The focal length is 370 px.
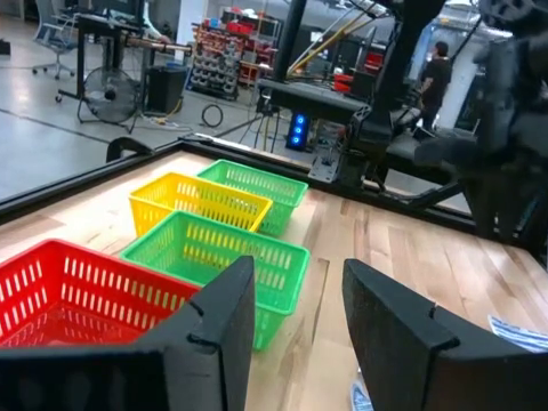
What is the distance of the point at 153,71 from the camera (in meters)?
3.827

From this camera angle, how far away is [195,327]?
6.5 centimetres

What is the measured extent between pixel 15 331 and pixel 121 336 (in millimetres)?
89

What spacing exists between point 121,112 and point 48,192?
3444 millimetres

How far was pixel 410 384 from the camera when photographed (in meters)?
0.067

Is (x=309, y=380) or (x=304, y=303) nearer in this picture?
(x=309, y=380)

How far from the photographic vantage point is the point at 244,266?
0.321 ft

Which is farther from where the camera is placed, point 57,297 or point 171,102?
point 171,102

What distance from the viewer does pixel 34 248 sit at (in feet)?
1.061

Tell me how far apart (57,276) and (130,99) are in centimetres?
363.1

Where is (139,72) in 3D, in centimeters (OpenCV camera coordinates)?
(-139.2, -137.8, 381.9)

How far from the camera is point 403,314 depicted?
7.2 cm

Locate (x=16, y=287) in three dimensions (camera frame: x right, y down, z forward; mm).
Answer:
(-222, 70, 313)

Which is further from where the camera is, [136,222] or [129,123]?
[129,123]

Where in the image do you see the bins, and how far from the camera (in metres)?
[215, 254], 0.469 metres

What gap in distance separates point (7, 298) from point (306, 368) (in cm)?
28.0

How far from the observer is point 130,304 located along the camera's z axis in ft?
1.165

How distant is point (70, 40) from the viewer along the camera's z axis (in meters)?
3.916
